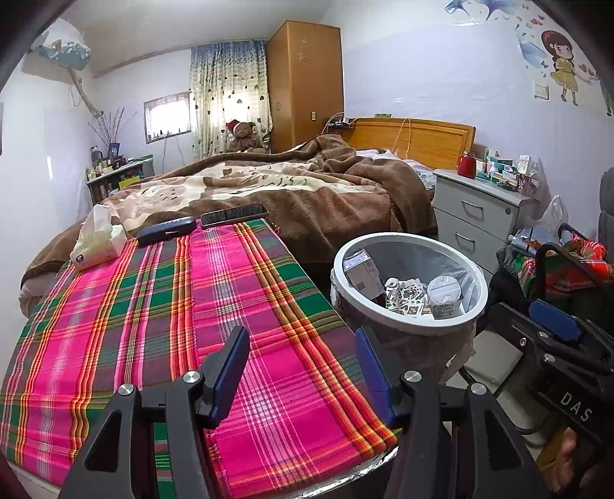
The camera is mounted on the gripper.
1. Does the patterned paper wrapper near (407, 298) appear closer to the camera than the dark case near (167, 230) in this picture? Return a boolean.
True
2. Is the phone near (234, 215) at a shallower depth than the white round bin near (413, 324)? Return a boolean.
False
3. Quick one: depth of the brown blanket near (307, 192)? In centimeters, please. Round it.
81 centimeters
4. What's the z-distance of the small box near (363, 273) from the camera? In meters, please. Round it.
0.28 meters
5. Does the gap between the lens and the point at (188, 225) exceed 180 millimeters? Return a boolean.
True
